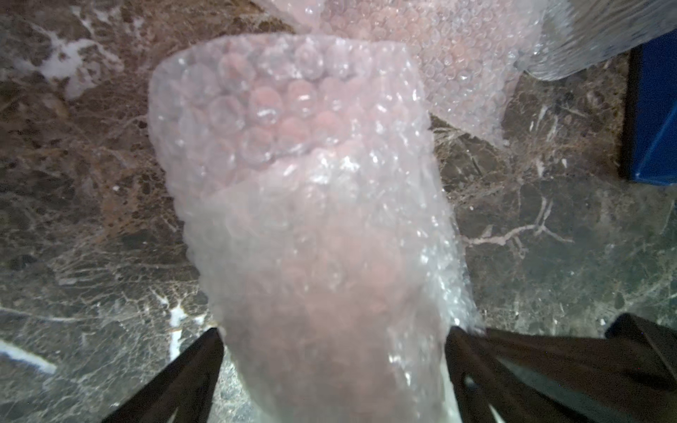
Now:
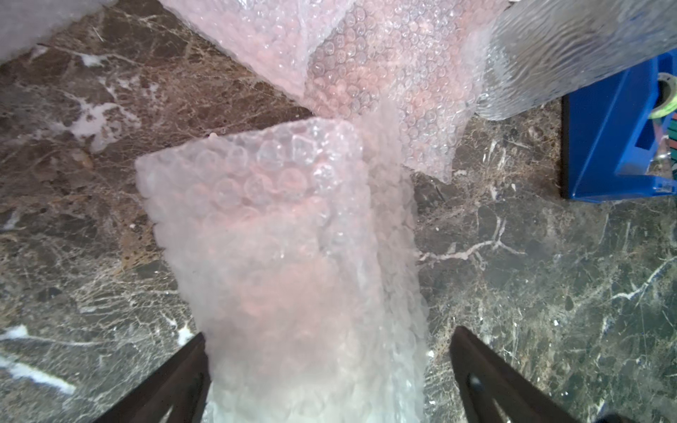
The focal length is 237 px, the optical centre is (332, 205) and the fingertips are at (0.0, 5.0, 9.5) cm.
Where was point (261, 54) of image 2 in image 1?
out of view
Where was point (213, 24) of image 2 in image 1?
out of view
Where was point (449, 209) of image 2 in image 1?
[486, 185]
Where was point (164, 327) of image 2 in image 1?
[154, 305]
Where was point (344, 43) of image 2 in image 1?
out of view
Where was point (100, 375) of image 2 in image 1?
[83, 354]
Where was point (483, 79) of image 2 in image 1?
[540, 24]
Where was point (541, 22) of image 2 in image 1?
out of view
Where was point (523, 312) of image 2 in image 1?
[565, 308]
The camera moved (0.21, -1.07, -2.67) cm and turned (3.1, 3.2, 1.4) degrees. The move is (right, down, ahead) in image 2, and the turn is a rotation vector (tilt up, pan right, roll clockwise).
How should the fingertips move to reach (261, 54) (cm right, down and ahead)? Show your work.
Same point in image 1: out of view, so can't triangulate
Depth: about 15.8 cm
Right of the camera: about -4.7 cm
Down from the camera: about -9.4 cm
From the fingertips = (right, down, depth) - fingertips = (-4.7, -9.4, 15.8) - (0.0, 5.0, 9.5) = (-4.7, -14.4, 6.3) cm
Would closing now pinch that exact spot? no
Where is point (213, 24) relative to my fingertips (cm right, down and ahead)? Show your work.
Same point in image 1: out of view, so can't triangulate
Depth: about 14.9 cm
Right of the camera: about -7.5 cm
Down from the camera: about -10.7 cm
From the fingertips = (right, down, depth) - fingertips = (-7.5, -10.7, 14.9) - (0.0, 5.0, 9.5) = (-7.5, -15.7, 5.4) cm
Would closing now pinch that exact spot? no
